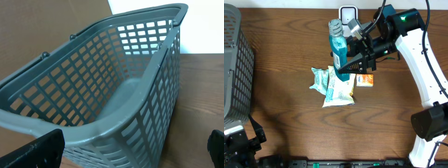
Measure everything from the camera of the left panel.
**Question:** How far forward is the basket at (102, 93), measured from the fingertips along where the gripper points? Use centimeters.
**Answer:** 36.6

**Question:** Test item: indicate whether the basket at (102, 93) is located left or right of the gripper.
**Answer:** left

